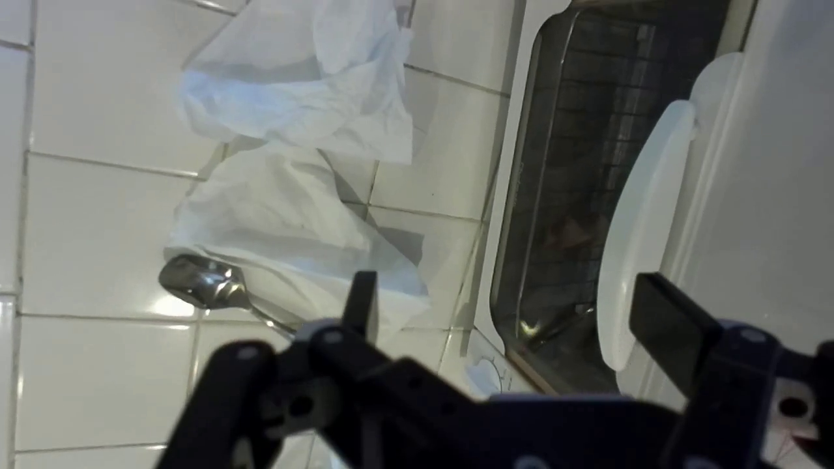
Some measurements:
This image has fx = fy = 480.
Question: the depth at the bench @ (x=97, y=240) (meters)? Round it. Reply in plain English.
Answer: Seen from the camera, the bench @ (x=97, y=240) lies at a depth of 0.33 meters.

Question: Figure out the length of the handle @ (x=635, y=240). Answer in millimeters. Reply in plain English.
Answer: The longest side of the handle @ (x=635, y=240) is approximately 140 millimeters.

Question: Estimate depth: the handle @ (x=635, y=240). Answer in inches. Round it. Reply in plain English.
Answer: From the viewpoint of this photo, the handle @ (x=635, y=240) is 9 inches away.

